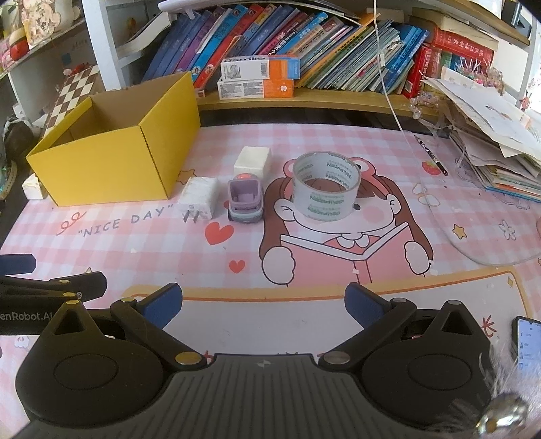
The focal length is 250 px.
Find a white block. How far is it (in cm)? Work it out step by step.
Position in the image: (253, 161)
Edge pixels: (236, 159), (269, 164)
Apparent size = sqrt((269 - 236)^2 + (164 - 159)^2) = 33 px
Real size ≈ 4.4 cm
Depth = focal length * real size / apparent size = 250 * 4.4 / 33 = 33.3 cm
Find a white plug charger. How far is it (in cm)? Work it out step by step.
Position in the image: (199, 198)
Edge pixels: (178, 199), (217, 199)
Apparent size = 217 - 178 = 39 px
Real size ≈ 4.8 cm
Depth = focal length * real size / apparent size = 250 * 4.8 / 39 = 30.8 cm
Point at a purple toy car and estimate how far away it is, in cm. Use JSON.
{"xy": [244, 199], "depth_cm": 28.0}
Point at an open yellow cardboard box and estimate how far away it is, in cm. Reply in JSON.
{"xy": [112, 159], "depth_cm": 26.8}
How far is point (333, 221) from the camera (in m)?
0.290
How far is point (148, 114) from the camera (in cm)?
25.4
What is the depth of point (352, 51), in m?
0.396
